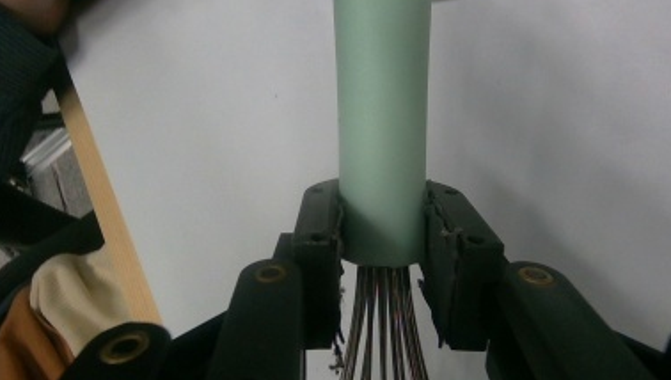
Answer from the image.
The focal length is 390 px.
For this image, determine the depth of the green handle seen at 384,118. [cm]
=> About 8.6 cm
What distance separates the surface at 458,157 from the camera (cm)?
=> About 15.9 cm
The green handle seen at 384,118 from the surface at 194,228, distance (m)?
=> About 0.145 m
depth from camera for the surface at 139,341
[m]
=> About 0.060 m
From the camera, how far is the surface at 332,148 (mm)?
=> About 181 mm
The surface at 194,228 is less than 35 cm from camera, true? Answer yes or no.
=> Yes
